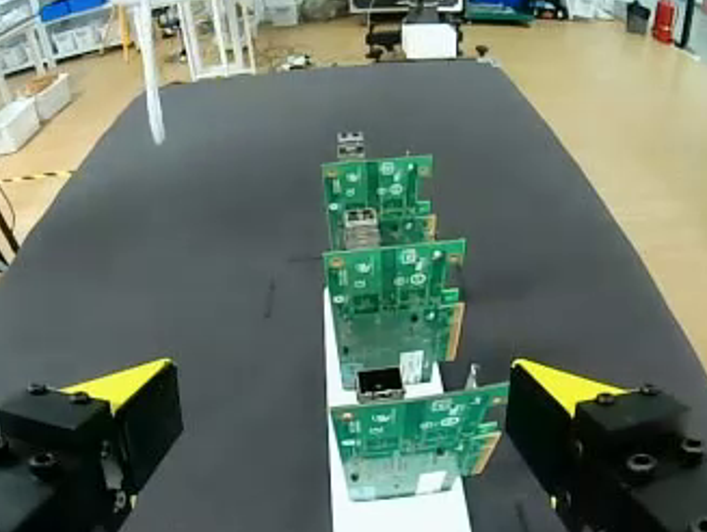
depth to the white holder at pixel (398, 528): 24 centimeters
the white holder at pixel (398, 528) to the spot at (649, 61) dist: 373 centimeters
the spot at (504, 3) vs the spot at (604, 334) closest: the spot at (604, 334)
